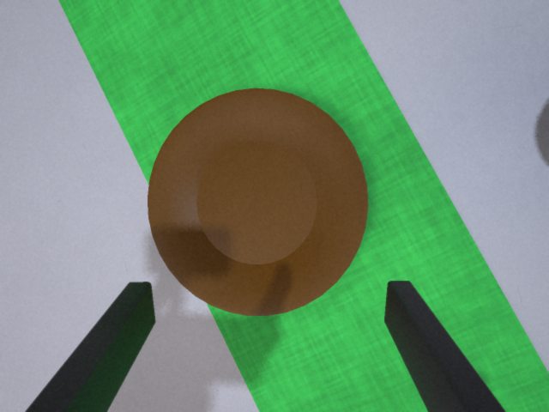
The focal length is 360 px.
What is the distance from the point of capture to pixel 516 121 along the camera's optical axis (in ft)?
0.89

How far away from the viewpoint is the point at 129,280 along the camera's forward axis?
1.108 ft

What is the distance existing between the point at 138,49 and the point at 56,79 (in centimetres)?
9.1

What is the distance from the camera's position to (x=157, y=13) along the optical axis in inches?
12.89

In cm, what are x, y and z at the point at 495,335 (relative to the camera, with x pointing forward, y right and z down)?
(27.5, 16.8, 9.8)

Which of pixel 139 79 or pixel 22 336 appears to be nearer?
pixel 139 79

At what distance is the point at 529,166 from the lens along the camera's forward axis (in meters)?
0.27

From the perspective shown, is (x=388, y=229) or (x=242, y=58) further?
(x=242, y=58)

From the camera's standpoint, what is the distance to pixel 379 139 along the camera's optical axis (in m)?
0.29

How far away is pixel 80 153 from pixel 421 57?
1.034 ft

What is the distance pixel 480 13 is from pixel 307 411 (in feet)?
1.14

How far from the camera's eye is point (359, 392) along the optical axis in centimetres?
29.6

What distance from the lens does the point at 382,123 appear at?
0.29m

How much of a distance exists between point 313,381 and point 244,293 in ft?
0.31

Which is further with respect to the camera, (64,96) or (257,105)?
(64,96)

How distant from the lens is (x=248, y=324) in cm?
31.4

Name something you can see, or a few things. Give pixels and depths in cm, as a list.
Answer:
- plate (257, 202): 30.7 cm

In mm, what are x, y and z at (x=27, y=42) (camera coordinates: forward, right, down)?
(357, -244, -161)
